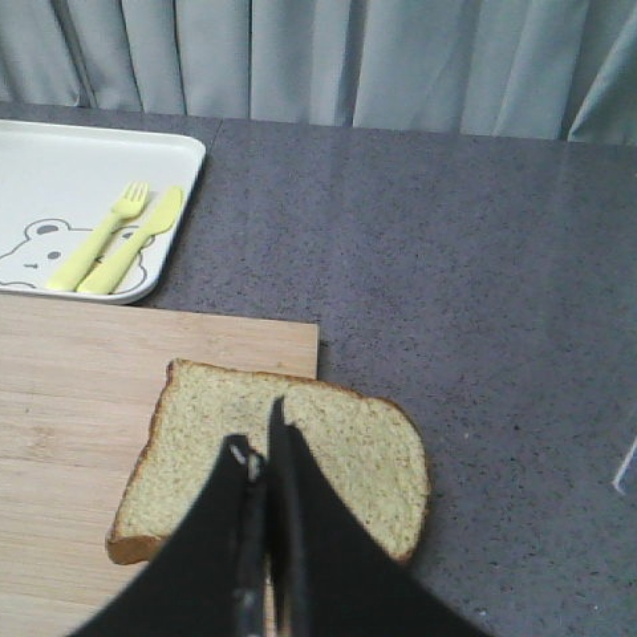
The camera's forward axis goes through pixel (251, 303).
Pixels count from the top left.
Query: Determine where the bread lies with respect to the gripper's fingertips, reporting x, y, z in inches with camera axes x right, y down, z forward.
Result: (2.1, 1.5, 8.6)
